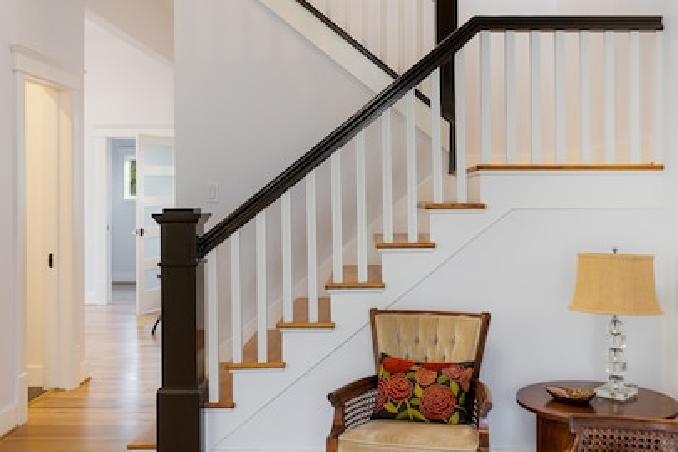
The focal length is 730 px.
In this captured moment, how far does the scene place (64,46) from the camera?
16.9ft

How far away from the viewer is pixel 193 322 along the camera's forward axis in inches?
140

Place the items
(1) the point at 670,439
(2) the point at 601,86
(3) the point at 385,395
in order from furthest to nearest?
(2) the point at 601,86 → (3) the point at 385,395 → (1) the point at 670,439

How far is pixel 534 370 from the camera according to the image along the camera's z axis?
3530 millimetres

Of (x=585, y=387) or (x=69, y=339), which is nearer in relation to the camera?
(x=585, y=387)

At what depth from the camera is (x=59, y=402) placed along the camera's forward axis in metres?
5.09

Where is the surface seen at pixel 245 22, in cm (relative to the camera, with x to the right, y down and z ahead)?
(-61, -133, 478)

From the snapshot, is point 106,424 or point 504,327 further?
point 106,424

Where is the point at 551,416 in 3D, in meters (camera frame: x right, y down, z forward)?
(0.84, 0.75, 2.86)

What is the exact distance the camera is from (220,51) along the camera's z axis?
478 centimetres

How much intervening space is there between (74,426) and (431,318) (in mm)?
2456

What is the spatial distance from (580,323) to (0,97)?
3.45 metres

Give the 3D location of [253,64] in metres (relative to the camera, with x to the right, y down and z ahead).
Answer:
(-0.56, -1.06, 4.80)

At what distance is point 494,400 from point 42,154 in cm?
357

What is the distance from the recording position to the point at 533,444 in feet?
11.8

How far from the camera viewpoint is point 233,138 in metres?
4.83

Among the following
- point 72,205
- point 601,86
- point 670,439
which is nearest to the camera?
point 670,439

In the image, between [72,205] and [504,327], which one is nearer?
[504,327]

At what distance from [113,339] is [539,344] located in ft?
16.3

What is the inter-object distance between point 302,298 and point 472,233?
4.74 feet

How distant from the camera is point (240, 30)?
4.77 m

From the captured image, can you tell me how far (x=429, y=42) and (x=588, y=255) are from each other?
276 cm

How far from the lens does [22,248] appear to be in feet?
15.2
